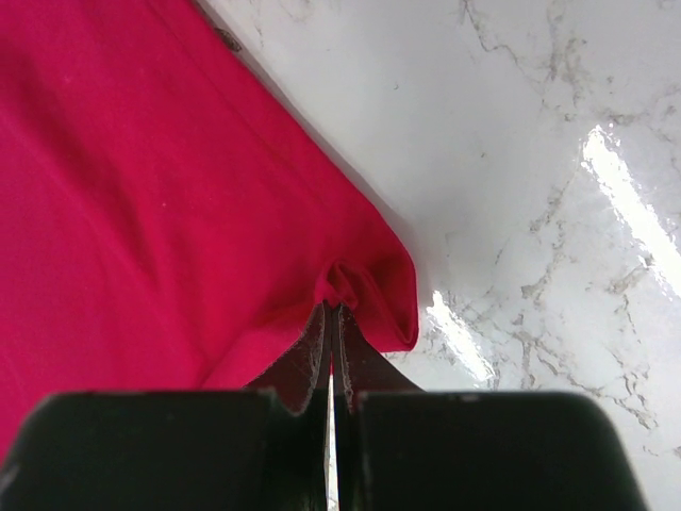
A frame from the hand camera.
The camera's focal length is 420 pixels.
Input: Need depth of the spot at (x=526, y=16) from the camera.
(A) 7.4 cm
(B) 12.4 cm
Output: B
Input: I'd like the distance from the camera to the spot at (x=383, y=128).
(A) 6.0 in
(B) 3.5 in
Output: A
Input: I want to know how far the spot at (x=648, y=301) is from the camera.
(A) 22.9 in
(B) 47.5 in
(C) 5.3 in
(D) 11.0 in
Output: C
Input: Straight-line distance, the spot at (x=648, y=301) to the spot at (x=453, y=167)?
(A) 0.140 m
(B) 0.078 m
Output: B
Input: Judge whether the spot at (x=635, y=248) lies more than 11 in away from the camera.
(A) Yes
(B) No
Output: B
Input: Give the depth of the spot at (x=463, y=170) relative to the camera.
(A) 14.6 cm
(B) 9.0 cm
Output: A
